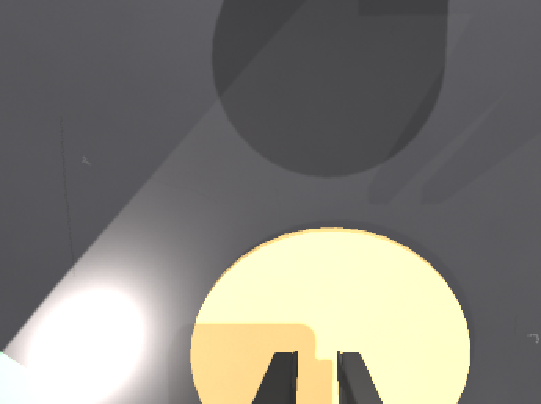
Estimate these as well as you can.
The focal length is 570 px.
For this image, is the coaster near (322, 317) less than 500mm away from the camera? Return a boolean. true
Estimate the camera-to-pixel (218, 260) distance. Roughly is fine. about 192mm
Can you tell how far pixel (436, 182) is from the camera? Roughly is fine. about 180mm
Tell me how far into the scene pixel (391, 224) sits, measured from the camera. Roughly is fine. about 184mm
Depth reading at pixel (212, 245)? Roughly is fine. about 191mm
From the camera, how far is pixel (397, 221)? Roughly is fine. about 184mm
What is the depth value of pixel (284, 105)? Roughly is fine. about 176mm
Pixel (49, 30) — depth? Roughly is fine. about 175mm
